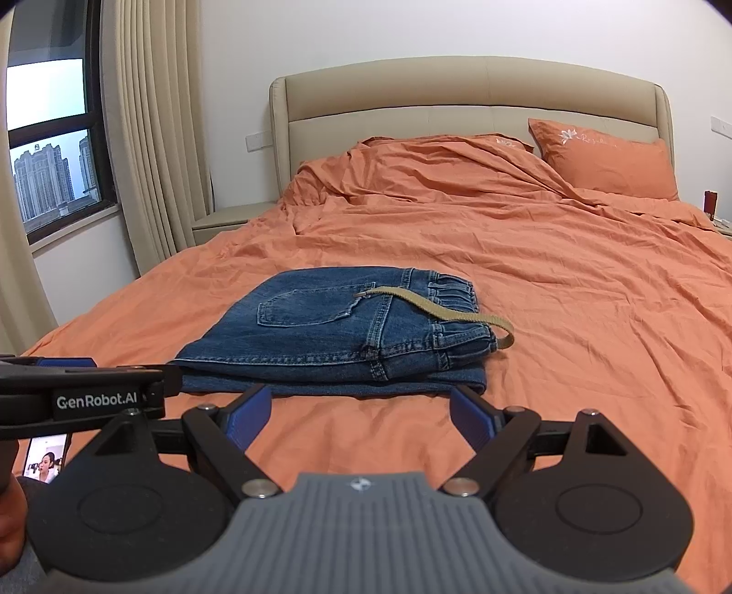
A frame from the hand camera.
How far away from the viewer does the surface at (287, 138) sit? 140.7 cm
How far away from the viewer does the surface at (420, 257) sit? 56.1 cm
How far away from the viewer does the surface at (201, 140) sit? 149.8 cm
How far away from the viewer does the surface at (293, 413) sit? 28.3 cm
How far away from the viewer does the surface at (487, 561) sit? 3.7 cm
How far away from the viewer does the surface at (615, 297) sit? 40.3 cm
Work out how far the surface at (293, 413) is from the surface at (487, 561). 26.5 cm
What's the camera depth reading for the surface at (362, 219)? 80.5 cm
